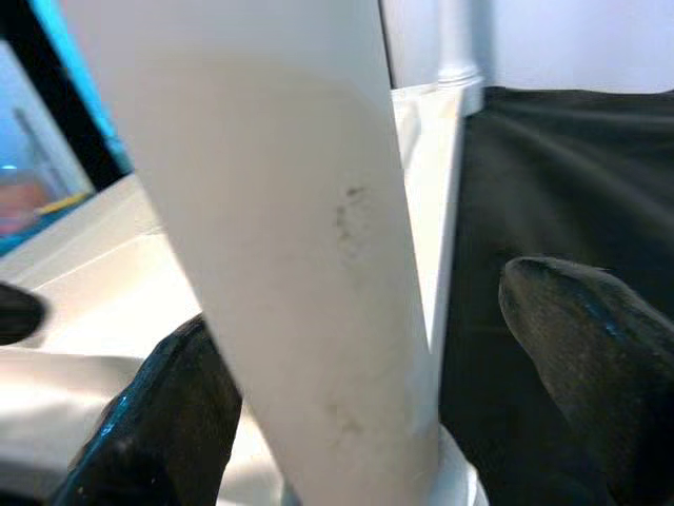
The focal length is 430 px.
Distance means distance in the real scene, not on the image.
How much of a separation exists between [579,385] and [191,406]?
66mm

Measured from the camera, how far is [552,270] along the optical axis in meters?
0.084

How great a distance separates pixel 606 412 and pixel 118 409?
2.95 inches

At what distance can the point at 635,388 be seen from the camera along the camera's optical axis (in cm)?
6.1

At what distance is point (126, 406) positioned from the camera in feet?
0.206

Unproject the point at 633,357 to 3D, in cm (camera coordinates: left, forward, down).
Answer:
(-4.3, 6.2, 1.6)

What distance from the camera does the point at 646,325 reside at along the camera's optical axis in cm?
6.5

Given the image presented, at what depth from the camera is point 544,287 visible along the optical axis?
82 mm

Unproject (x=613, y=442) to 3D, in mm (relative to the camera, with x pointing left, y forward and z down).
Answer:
(-43, 67, 30)

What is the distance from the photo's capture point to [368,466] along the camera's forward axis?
0.076m

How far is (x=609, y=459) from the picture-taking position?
68mm

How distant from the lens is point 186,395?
70 millimetres

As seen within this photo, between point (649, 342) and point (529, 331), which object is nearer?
point (649, 342)

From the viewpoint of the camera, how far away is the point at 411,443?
3.02 inches

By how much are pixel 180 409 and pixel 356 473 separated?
3.3 cm

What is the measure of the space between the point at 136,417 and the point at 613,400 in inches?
2.82

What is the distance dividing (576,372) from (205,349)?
65 millimetres

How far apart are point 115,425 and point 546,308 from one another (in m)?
0.076

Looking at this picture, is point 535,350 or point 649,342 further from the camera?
point 535,350

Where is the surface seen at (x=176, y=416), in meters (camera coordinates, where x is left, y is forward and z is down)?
(0.025, 0.067, 0.027)
